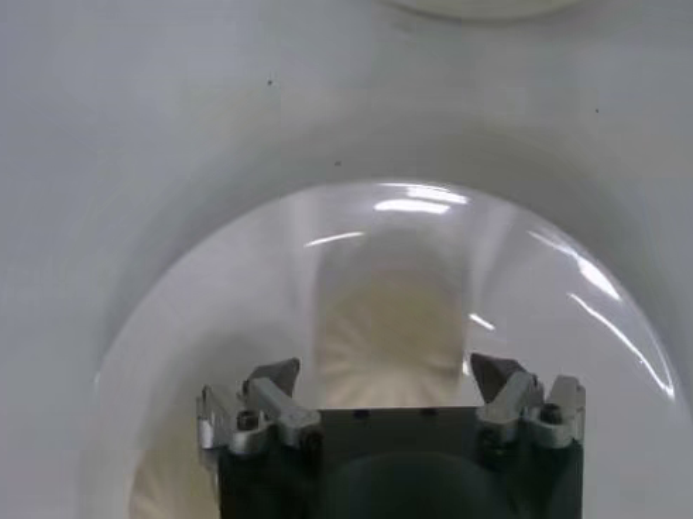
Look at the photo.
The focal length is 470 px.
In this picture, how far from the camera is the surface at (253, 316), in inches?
9.9 in.
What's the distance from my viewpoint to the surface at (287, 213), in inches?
9.5 in.
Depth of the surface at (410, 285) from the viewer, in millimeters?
251 mm.
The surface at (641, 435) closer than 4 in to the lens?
No.
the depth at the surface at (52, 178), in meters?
0.270 m.
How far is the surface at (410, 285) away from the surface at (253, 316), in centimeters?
8.6 cm.
